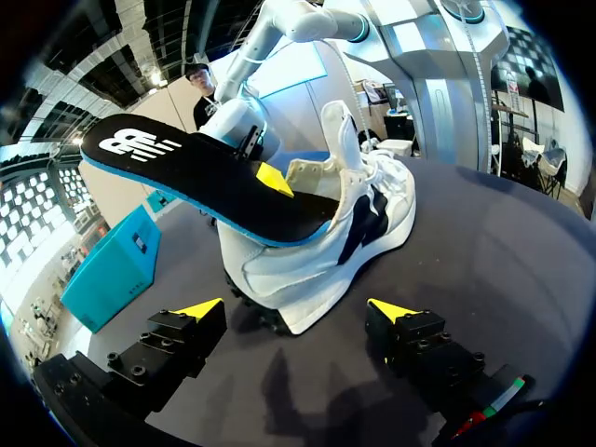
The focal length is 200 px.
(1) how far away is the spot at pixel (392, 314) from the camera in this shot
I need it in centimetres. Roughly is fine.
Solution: 9 centimetres from the camera.
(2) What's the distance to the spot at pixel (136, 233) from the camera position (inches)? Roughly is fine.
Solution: About 16 inches from the camera.
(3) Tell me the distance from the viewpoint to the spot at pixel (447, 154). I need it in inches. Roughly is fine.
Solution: The spot at pixel (447, 154) sits about 20 inches away.
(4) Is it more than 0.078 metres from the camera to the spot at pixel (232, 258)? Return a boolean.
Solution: True
